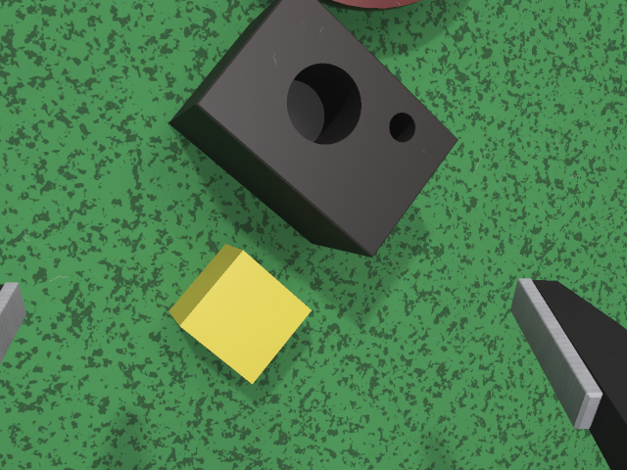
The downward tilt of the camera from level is 68 deg.
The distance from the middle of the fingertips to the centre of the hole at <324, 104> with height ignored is 5.0cm.
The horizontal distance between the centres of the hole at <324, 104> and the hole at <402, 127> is 2.3cm.
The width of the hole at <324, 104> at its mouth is 2.1cm.
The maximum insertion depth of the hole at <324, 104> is 2.5cm.
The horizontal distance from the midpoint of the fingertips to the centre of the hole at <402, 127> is 6.2cm.
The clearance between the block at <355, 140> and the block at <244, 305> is 1.8cm.
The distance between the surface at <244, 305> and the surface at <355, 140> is 5.7cm.
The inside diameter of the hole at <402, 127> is 0.8cm.
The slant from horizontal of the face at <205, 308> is 0 deg.
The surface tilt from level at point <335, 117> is 90 deg.
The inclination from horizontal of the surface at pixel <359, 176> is 0 deg.
